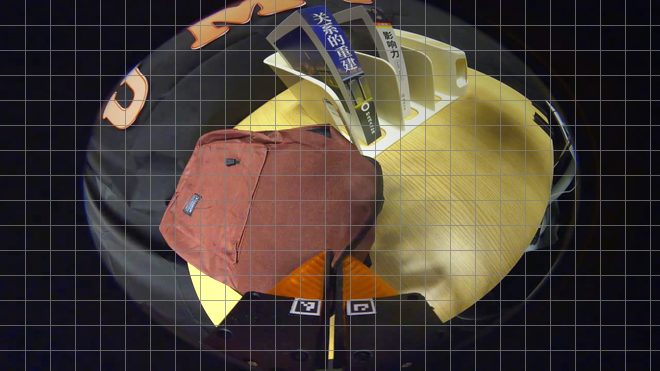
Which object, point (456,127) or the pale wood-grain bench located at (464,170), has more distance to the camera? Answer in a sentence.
Comparing point (456,127) with the pale wood-grain bench located at (464,170), the object at greater depth is point (456,127).
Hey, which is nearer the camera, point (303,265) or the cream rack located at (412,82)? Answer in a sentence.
In the comparison between point (303,265) and the cream rack located at (412,82), the closer to the camera is point (303,265).
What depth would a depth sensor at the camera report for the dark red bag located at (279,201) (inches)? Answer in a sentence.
The z-distance from the camera to the dark red bag located at (279,201) is 8.2 inches.
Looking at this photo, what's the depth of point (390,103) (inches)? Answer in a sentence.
Along the camera's viewing axis, point (390,103) is 7.5 inches out.
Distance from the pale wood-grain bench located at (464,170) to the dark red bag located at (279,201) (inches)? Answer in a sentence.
A string stretched from the dark red bag located at (279,201) to the pale wood-grain bench located at (464,170) would measure 10.3 inches.
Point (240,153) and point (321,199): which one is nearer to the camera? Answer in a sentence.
For point (240,153) versus point (321,199), closer to the camera is point (321,199).
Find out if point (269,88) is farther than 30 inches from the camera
No
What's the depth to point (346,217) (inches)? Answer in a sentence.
Along the camera's viewing axis, point (346,217) is 6.4 inches out.
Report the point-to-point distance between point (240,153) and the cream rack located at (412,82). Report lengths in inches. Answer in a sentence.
The Euclidean distance from point (240,153) to the cream rack located at (412,82) measures 13.4 inches.
